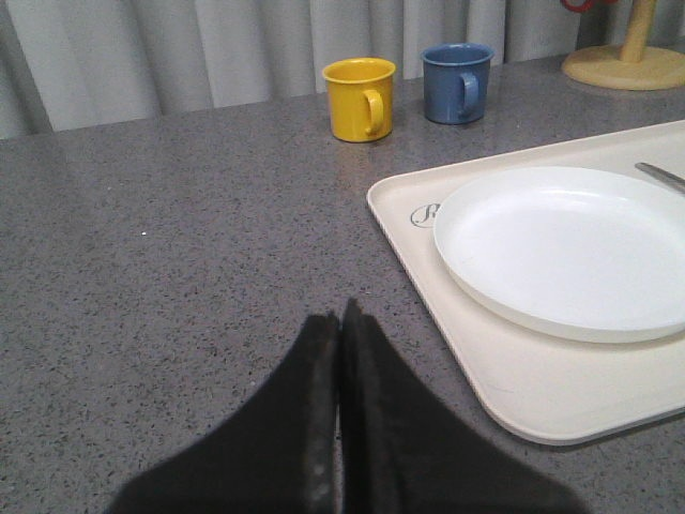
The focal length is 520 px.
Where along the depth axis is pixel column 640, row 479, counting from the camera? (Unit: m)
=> 0.235 m
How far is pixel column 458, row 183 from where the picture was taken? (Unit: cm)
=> 46.7 cm
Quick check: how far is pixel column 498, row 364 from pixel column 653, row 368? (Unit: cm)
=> 8.1 cm
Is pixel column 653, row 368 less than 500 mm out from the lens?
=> Yes
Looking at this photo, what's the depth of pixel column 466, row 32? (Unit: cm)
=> 73.2 cm
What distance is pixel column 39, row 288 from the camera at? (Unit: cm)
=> 38.8 cm
